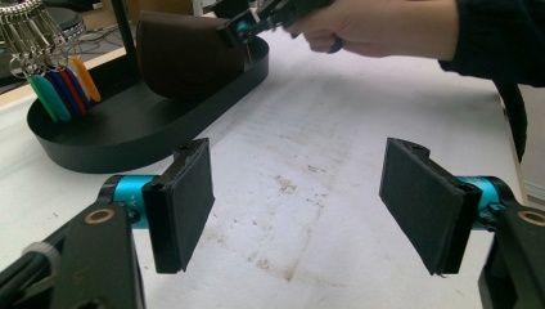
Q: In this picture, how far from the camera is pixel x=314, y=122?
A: 298 mm
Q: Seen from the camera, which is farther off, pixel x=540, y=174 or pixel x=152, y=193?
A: Pixel x=540, y=174
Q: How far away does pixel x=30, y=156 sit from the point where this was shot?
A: 249 mm
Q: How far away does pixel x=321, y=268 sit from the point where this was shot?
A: 178 mm
